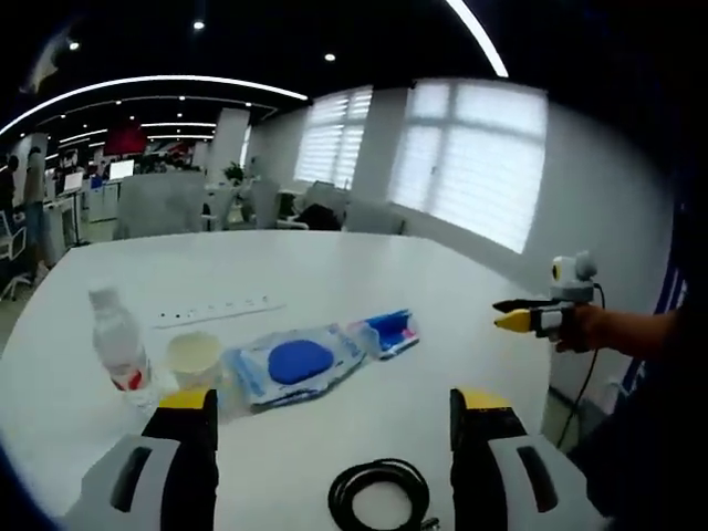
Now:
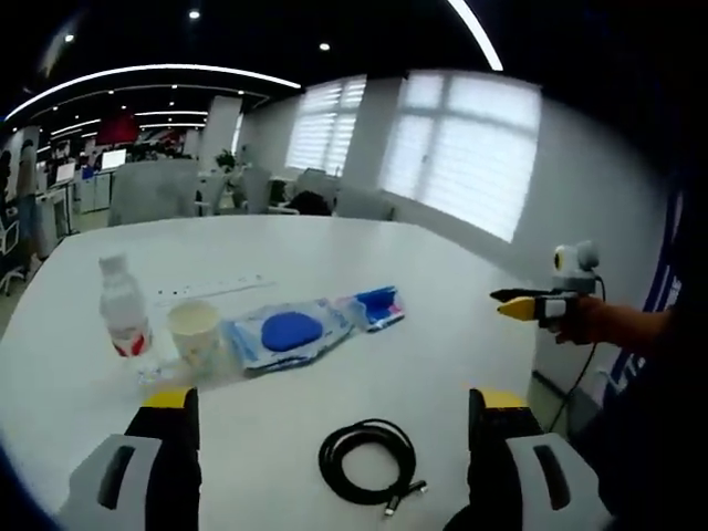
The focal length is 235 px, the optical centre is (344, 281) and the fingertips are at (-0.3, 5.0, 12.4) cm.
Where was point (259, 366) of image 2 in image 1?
[265, 401]
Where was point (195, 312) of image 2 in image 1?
[196, 345]
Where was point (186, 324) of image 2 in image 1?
[186, 360]
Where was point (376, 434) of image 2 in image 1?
[390, 472]
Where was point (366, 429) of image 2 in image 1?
[380, 467]
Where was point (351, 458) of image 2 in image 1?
[362, 498]
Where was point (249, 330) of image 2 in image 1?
[255, 360]
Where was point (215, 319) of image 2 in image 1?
[217, 351]
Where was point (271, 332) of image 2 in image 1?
[279, 362]
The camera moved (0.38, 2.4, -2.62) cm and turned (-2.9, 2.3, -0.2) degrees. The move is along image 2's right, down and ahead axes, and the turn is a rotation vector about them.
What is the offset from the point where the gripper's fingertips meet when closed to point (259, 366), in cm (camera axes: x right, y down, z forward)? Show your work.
Match in image 1: (265, 401)
Lens distortion: too large to triangulate
Depth by eye ~ 28.7 cm
Right of the camera ~ -11.4 cm
Down from the camera ~ 11.5 cm
Offset = (right, down, depth) - fingertips = (-11.4, 11.5, 28.7) - (-0.3, 5.0, 12.4) = (-11.1, 6.5, 16.3) cm
Would the fingertips close on that exact spot? no
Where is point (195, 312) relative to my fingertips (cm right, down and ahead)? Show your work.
Match in image 1: (196, 345)
Lens distortion: too large to triangulate
Depth by eye ~ 24.8 cm
Right of the camera ~ -18.6 cm
Down from the camera ~ 3.9 cm
Offset = (right, down, depth) - fingertips = (-18.6, 3.9, 24.8) - (-0.3, 5.0, 12.4) = (-18.3, -1.1, 12.4) cm
Would the fingertips close on that exact spot? no
